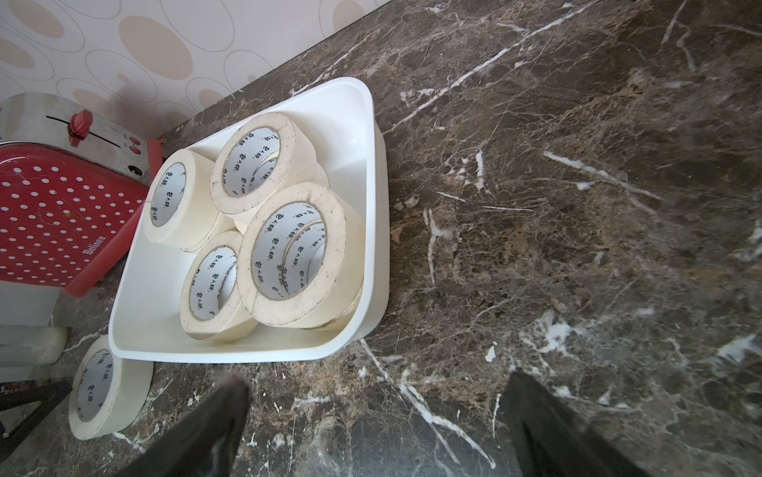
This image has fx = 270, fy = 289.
Say whether I should move up or down, in my camera's view, to point at the roll at [107, 418]. down
In this wrist-cam shot, is the roll at [107, 418] on the left or the right side of the fingers? left
How far ahead of the fingertips, along the gripper's axis, is the tape at [303, 245]? No need to be exact. Write numbers in words. eighteen centimetres
